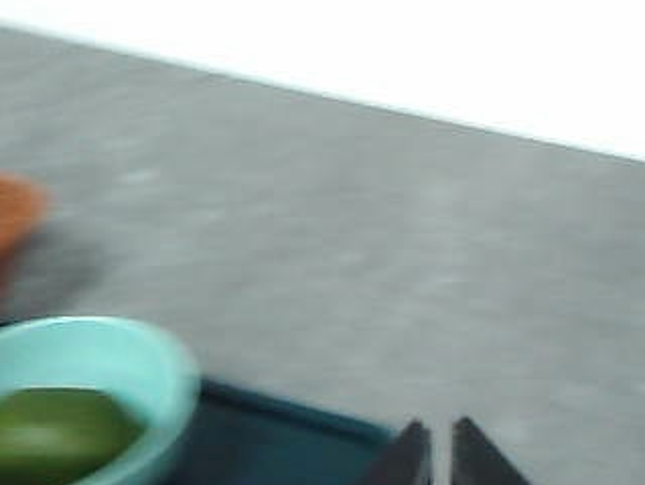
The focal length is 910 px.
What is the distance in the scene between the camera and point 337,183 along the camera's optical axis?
68.5 cm

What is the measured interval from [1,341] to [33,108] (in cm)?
37.5

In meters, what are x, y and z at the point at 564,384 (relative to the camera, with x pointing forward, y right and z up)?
(0.499, 0.135, -0.080)

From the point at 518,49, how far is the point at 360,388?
1.114 feet

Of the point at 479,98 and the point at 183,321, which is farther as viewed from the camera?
the point at 479,98

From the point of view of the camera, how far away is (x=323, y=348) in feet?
1.748

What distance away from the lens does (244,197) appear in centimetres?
67.1

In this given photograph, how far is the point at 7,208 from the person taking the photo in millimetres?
566

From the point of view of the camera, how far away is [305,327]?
1.795ft

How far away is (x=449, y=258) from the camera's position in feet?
1.980

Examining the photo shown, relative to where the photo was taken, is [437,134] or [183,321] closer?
[183,321]

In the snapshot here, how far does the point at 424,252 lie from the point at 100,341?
22.7cm

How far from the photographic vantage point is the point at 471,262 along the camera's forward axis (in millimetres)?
599

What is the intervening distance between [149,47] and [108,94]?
87 millimetres

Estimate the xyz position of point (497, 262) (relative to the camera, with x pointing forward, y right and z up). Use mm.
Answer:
(598, 116, -14)

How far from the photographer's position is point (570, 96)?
0.710 m

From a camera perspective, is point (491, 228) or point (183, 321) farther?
point (491, 228)

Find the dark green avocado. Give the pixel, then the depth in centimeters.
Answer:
(49, 437), 41.4 centimeters
